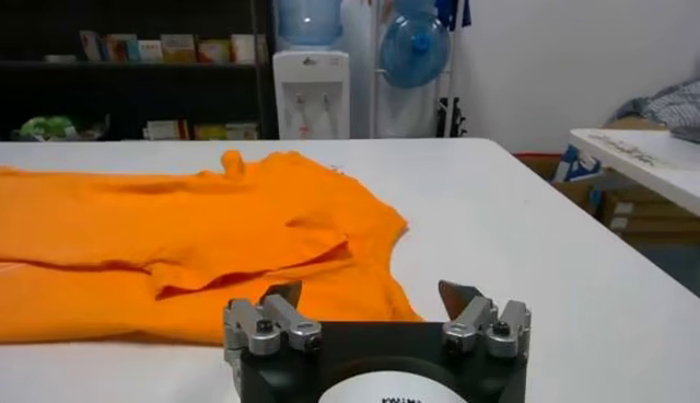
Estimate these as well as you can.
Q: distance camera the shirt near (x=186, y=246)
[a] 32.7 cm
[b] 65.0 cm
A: [a]
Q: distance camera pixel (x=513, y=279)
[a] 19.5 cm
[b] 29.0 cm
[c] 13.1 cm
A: [b]
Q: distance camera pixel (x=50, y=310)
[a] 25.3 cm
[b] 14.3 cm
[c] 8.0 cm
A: [a]
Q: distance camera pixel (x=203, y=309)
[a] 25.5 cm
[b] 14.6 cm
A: [a]
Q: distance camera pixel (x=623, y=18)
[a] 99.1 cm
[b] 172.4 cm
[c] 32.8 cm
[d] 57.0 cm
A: [b]
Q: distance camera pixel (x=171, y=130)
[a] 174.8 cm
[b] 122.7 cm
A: [a]
